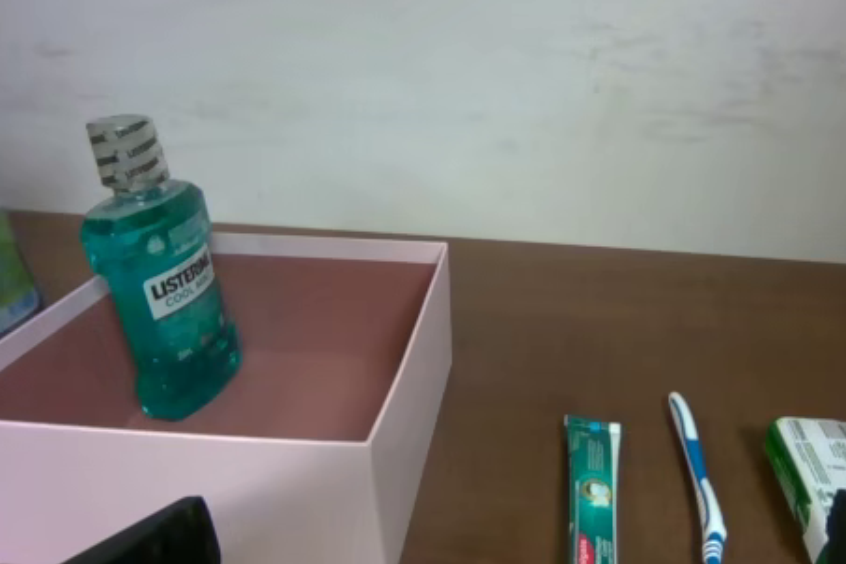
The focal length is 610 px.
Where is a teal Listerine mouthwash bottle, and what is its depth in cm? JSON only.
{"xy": [144, 232], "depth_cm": 31.9}
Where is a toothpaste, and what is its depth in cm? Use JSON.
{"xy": [592, 437], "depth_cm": 34.9}
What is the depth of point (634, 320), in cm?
49.9
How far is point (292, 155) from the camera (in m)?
0.622
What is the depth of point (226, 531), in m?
0.257
